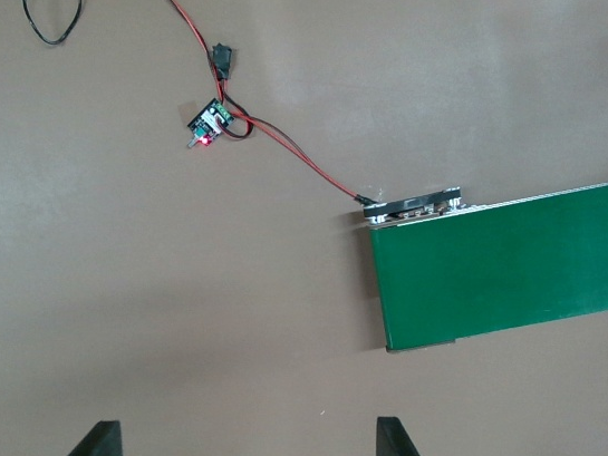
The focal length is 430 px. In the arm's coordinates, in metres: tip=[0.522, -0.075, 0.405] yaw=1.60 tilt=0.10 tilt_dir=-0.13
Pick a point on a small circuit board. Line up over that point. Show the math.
Small circuit board: pixel (206, 126)
Spot straight below the gripper: (276, 254)
Gap right in the picture ≈ -0.081 m
Gap up in the picture ≈ 0.163 m
Picture right, in the arm's axes = (cos(yaw), sin(yaw)) = (cos(1.60), sin(1.60)) = (-0.029, 1.000)
Picture up, in the arm's axes = (-sin(yaw), cos(yaw)) = (-1.000, -0.029)
Move = gap right × picture right + gap up × picture up = -0.081 × (-0.029, 1.000) + 0.163 × (-1.000, -0.029) = (-0.161, -0.086) m
New position = tip + move = (0.522, -0.075) + (-0.161, -0.086) = (0.361, -0.161) m
Length of the move = √((-0.161)² + (-0.086)²) = 0.183 m
Lined up before the move (within 0.02 m)? 0.183 ≥ 0.02, so no
